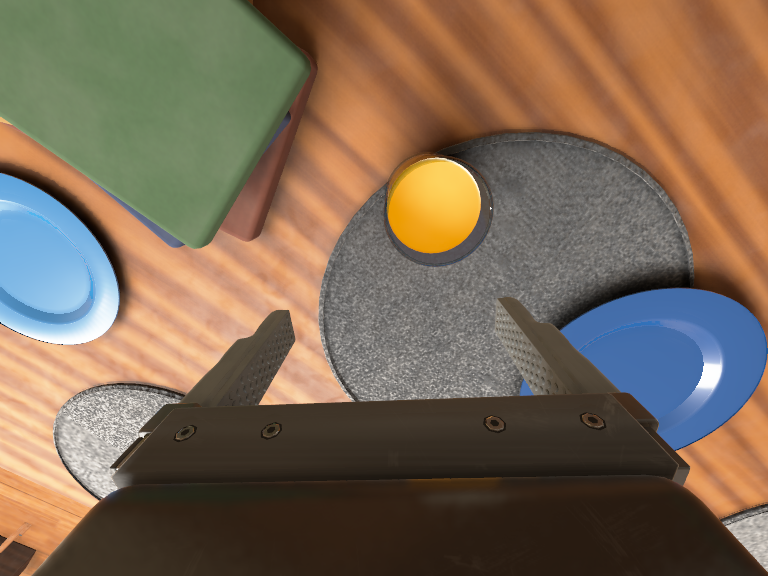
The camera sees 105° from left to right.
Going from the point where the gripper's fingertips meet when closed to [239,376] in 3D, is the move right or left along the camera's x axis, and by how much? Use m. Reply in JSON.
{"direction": "left", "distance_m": 0.058}

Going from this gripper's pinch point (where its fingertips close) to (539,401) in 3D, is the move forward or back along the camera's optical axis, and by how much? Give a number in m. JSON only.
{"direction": "back", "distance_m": 0.093}

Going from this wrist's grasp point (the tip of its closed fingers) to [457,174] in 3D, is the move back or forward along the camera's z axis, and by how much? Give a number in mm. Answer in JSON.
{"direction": "forward", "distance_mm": 80}

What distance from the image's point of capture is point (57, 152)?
0.229 m

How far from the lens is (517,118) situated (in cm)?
30.6

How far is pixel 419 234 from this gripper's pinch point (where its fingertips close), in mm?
124

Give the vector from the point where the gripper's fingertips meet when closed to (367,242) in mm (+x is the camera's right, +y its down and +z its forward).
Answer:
(-25, -73, 199)

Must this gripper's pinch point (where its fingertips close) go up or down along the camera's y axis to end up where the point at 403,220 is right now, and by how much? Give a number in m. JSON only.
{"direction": "up", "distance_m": 0.077}

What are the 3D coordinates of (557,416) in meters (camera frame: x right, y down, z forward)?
(0.038, 0.029, 0.066)

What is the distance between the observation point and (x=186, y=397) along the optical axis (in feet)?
0.330

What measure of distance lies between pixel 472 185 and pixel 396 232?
0.243ft

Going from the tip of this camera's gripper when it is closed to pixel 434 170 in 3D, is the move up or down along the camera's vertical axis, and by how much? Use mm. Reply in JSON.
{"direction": "up", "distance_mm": 114}

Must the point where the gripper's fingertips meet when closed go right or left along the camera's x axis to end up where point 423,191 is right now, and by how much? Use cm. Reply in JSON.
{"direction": "right", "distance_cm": 2.9}

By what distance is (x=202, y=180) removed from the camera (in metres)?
0.232

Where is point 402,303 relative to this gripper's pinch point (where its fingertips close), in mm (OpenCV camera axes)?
(20, 3, 229)

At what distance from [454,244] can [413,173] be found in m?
0.071

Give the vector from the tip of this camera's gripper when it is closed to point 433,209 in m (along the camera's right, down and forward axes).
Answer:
(0.038, -0.085, 0.092)

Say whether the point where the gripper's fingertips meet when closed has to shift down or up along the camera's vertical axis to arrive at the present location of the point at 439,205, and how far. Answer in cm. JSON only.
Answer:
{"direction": "up", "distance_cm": 8.8}

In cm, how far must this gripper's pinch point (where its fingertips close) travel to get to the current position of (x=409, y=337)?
25.7

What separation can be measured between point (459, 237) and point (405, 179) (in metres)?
0.069
